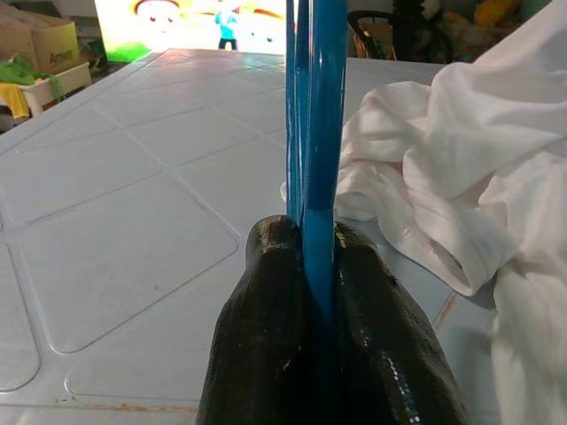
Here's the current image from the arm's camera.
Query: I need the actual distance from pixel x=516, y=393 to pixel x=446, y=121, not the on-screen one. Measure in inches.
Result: Just about 6.3 inches.
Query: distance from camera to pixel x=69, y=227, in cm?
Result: Around 22.3 centimeters.
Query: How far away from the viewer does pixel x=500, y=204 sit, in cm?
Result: 20.8 centimeters from the camera.
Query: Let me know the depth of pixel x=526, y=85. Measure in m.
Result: About 0.241 meters from the camera.
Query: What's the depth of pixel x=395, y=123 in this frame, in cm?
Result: I'd say 23.6 centimeters.
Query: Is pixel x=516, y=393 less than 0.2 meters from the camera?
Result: Yep.
